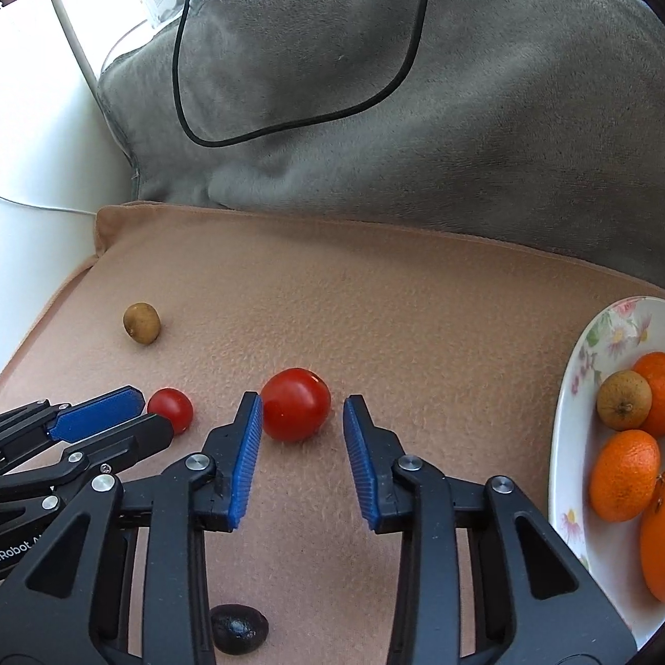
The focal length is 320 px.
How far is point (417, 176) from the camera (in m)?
0.143
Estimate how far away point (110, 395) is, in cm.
13.3
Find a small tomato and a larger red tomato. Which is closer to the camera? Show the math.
Small tomato: pixel (170, 407), depth: about 14.7 cm
Larger red tomato: pixel (295, 403), depth: about 12.3 cm
Comparison: 12.3 < 14.7
Answer: larger red tomato
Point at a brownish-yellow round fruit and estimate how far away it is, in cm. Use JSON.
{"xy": [142, 322], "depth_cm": 19.4}
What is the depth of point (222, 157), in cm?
23.5
